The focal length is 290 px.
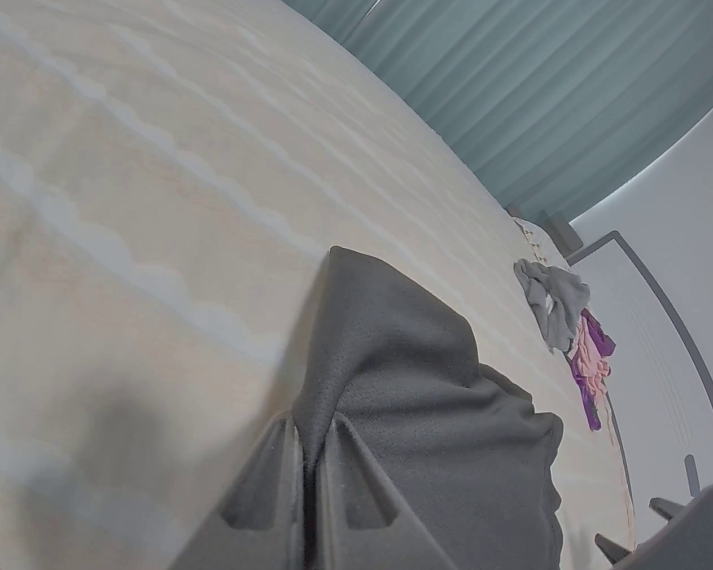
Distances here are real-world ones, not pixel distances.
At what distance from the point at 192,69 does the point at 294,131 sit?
0.353ft

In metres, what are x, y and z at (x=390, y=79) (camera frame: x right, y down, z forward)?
(0.203, -1.035, 1.297)

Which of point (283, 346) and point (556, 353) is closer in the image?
point (283, 346)

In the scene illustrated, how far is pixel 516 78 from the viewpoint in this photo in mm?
1203

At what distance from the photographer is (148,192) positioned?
11.4cm

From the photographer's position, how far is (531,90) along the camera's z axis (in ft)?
4.031

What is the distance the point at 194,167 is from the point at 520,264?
70.8 cm

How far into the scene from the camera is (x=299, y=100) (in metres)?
0.293

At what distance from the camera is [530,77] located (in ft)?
3.885

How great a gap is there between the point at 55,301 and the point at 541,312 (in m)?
0.692

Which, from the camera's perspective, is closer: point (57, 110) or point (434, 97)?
point (57, 110)

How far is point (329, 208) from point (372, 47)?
148.1 centimetres

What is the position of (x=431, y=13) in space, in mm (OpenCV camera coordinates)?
(405, -1261, 1055)

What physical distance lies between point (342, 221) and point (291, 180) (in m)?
0.049

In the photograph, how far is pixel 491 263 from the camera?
509mm

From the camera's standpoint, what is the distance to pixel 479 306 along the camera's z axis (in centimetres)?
34.6

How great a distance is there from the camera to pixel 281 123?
0.236 meters

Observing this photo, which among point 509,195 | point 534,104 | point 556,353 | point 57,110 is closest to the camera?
point 57,110

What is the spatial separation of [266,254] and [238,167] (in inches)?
2.64

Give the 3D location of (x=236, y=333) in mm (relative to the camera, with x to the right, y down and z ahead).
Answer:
(-50, 21, 116)

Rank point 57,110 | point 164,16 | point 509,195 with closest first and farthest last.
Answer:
point 57,110
point 164,16
point 509,195

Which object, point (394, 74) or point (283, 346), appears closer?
point (283, 346)

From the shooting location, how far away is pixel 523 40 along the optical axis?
1.067 m
